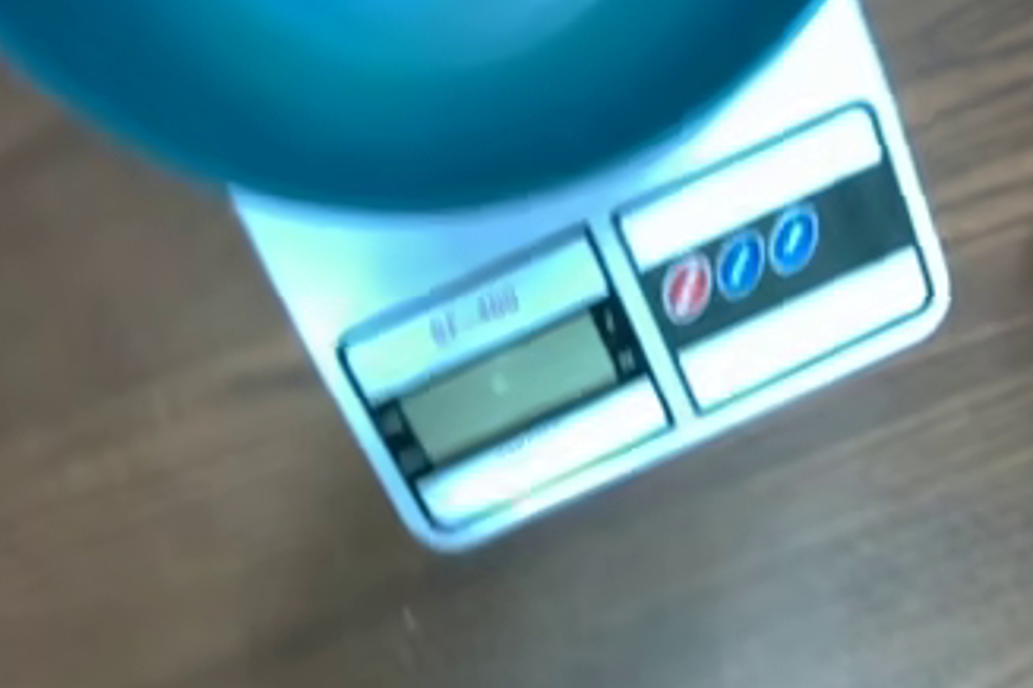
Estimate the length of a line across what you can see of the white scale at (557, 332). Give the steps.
True span ≈ 15.2 cm
Edge pixels: (323, 378), (914, 176)
Span in the image = √((914 - 323)² + (378 - 176)²) = 625 px
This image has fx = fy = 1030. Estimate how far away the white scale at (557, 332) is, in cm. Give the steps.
Depth = focal length · true span / span in the image = 1030 · 15.2 / 625 = 25.0 cm
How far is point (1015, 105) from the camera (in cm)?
26.7
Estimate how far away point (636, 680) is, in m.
0.293
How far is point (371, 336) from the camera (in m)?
0.246
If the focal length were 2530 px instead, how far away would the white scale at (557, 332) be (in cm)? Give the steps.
Depth = focal length · true span / span in the image = 2530 · 15.2 / 625 = 61.5 cm
